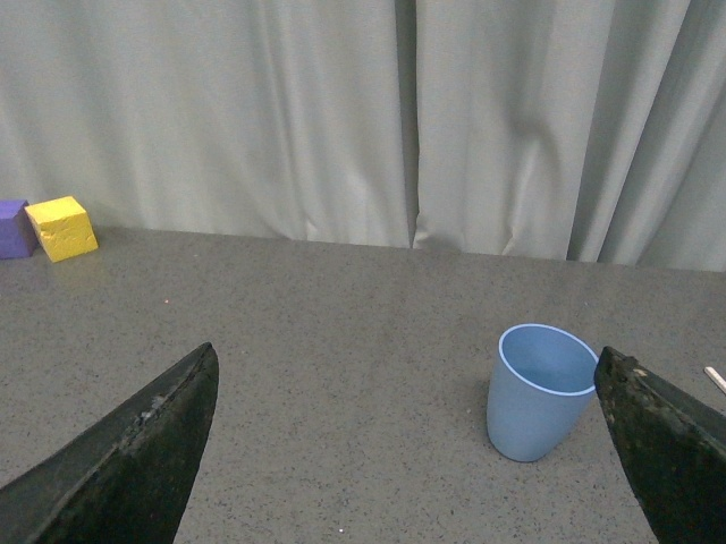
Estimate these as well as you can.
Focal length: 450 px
Measured in 3D, the distance from the surface at (x=73, y=417) to the surface at (x=697, y=371) is 64.9 centimeters.
Looking through the camera, the surface at (x=697, y=371) is about 50.9 centimeters away.
Looking through the camera, the surface at (x=549, y=469) is about 38.3 centimeters away.
The extra depth of the surface at (x=611, y=218) over the surface at (x=202, y=44) is 12.0 centimeters.
Between the surface at (x=73, y=417) and the surface at (x=549, y=32), the more distant from the lens is the surface at (x=549, y=32).
